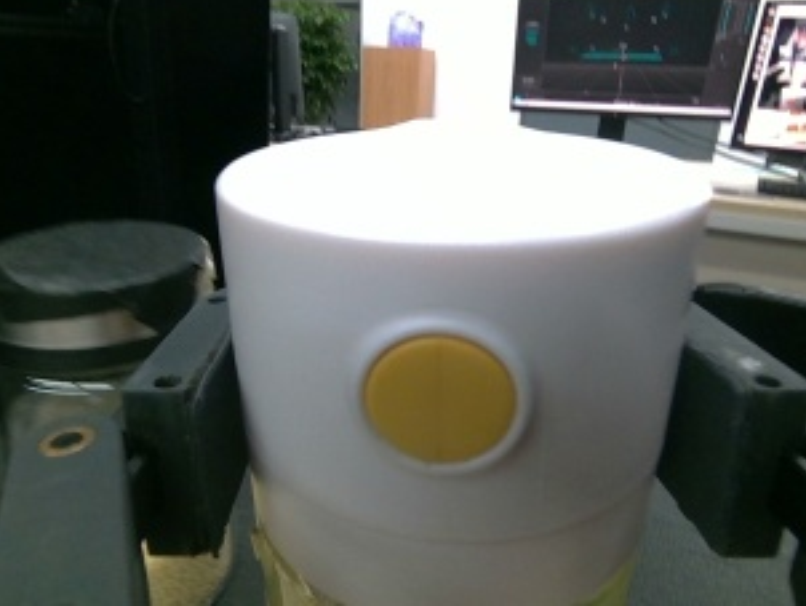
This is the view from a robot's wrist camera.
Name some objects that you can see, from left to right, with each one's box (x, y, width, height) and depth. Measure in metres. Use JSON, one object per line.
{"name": "computer monitor", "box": [270, 11, 34, 128], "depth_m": 1.944}
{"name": "wooden cabinet", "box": [360, 48, 75, 80], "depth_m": 4.297}

